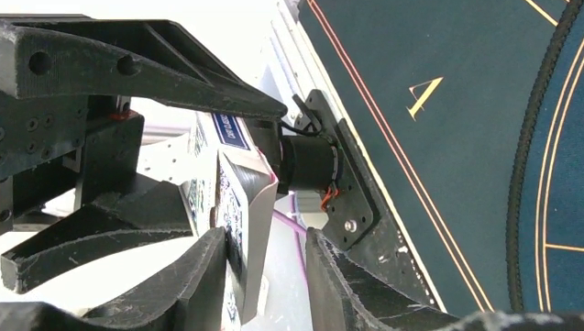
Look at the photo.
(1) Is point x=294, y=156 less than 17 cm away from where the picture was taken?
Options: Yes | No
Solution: No
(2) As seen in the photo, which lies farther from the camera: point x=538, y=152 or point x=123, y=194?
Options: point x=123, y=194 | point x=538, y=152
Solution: point x=538, y=152
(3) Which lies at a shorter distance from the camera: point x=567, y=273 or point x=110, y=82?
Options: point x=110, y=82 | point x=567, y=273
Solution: point x=110, y=82
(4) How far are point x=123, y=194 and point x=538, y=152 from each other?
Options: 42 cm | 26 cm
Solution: 26 cm
